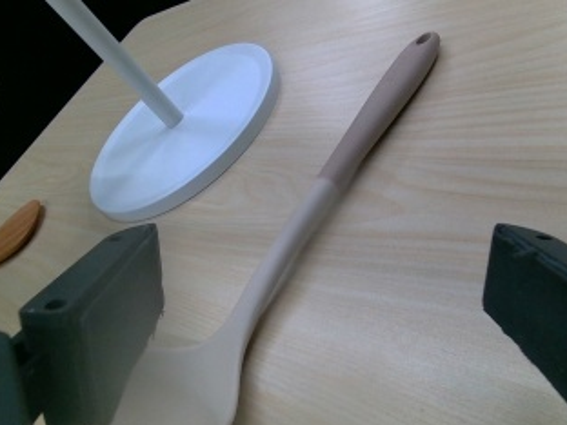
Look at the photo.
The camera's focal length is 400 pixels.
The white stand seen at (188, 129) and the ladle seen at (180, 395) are 0.220 m apart.
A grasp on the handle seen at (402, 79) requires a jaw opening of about 0.019 m.
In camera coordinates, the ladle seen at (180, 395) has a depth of 0.198 m.
